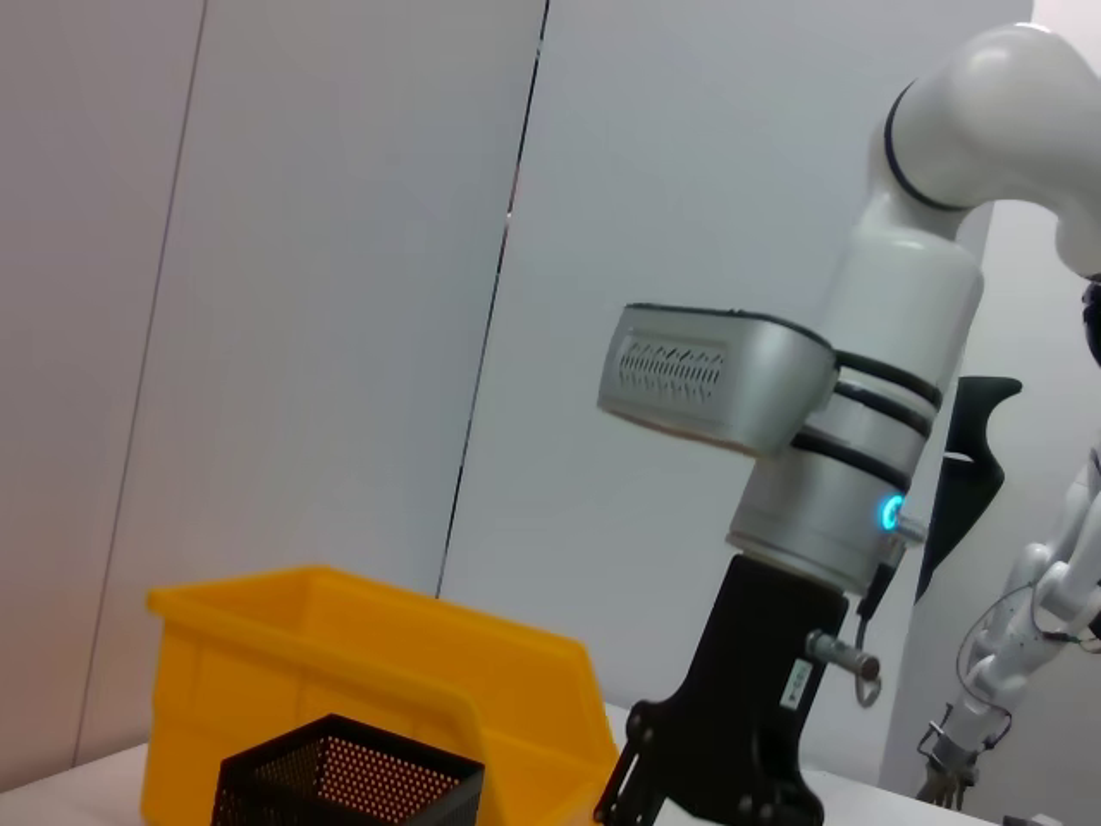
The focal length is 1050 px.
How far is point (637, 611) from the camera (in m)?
0.887
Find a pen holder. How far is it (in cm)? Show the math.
Location: (346, 775)
Edge pixels: (219, 770), (484, 770)
Size in pixels = 484 - 219 = 265 px
Actual size ~ 9.8 cm
Depth = focal length * actual size / size in pixels = 1050 * 9.8 / 265 = 38.8 cm
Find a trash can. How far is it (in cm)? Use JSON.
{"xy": [346, 663], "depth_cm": 47.2}
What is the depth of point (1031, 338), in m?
2.249
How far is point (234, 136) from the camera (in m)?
0.612
